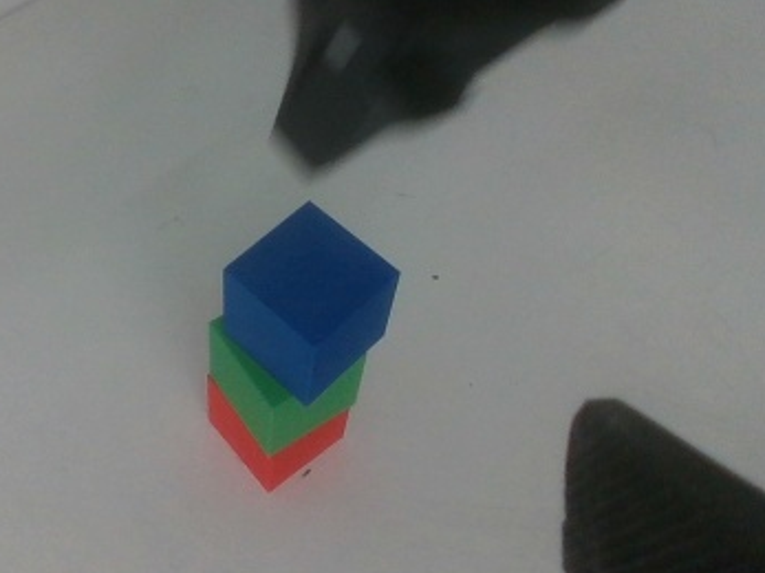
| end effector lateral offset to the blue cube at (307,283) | Right 0.9 in. |
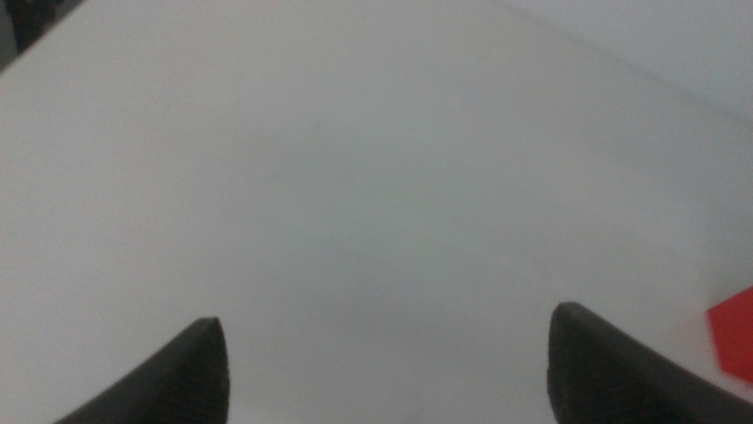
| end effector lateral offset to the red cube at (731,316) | Right 9.5 in. |
